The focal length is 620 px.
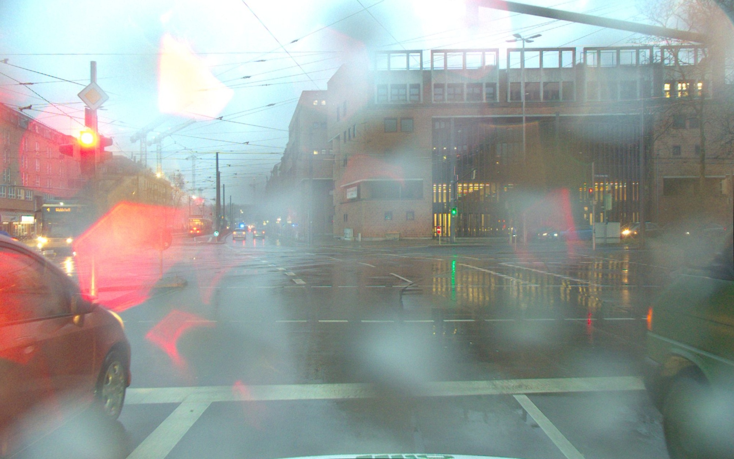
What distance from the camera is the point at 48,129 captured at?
11.9 metres

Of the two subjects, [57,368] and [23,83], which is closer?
[57,368]

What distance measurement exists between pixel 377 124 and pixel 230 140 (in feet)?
186

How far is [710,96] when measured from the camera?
606 inches

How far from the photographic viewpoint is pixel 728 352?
3404 mm

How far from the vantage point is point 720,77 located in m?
15.2

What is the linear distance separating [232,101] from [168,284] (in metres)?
5.16

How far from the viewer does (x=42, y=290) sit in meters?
3.99

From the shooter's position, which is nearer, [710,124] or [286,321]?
[286,321]

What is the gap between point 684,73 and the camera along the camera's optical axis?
1558cm

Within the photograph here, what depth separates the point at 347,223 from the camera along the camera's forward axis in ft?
252

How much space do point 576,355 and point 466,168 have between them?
6098cm

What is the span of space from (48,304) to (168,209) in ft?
29.9

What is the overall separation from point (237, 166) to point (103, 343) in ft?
30.1

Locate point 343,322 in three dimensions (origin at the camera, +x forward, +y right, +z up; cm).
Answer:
(976, -47, -145)

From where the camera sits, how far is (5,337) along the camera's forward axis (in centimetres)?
332

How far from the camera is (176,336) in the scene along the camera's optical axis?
8265 millimetres

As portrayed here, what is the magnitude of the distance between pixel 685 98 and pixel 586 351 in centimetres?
1062

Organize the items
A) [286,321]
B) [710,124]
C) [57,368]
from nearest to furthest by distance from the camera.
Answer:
[57,368] < [286,321] < [710,124]

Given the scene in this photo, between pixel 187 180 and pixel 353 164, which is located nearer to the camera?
pixel 187 180

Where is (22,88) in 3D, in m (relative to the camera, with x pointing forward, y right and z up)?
(11.69, -6.64, 2.48)

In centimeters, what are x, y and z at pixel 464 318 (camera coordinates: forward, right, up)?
(1020, 151, -145)

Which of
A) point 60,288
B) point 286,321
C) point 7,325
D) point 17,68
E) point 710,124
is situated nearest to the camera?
point 7,325
